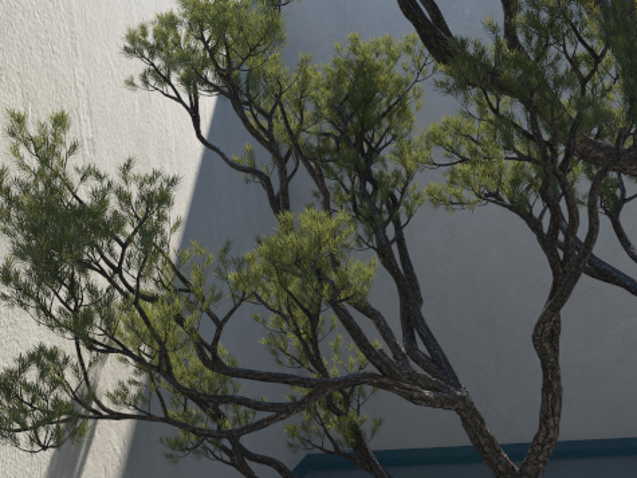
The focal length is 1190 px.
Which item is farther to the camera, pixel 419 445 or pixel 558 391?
pixel 419 445

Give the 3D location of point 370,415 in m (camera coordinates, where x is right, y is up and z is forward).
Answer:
(0.27, -0.93, 6.25)

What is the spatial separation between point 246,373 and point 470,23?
147 inches

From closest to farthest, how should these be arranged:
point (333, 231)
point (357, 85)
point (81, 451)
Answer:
point (333, 231) < point (81, 451) < point (357, 85)

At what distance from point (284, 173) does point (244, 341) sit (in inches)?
99.8

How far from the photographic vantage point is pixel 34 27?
330cm

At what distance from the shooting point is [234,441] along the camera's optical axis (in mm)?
3378

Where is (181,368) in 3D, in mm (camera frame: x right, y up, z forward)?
(-388, -367, 3343)

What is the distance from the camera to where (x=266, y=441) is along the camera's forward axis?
5.46m

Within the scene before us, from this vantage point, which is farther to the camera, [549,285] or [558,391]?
[549,285]

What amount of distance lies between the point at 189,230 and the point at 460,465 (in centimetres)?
216

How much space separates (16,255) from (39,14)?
114 centimetres

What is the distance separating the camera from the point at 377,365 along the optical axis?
2.94 metres

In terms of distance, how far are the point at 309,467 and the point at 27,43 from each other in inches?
138

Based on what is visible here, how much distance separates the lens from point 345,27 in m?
6.20

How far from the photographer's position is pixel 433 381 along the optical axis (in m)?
3.18

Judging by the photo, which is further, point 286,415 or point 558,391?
point 558,391

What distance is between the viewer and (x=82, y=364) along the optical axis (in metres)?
2.50

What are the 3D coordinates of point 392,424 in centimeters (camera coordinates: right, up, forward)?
(39, -98, 623)

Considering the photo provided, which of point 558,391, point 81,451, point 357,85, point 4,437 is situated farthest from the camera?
point 357,85

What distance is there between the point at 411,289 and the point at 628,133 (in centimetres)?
119

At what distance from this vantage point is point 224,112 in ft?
17.3

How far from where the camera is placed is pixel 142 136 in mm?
4130
